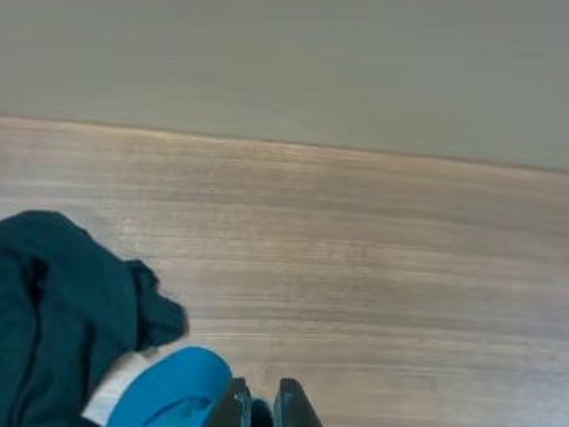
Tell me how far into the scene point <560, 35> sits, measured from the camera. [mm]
501

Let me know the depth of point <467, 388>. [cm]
51.0

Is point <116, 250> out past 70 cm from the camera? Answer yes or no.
no

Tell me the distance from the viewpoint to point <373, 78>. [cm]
55.8

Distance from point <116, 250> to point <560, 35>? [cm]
49.5

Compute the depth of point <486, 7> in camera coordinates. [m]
0.477

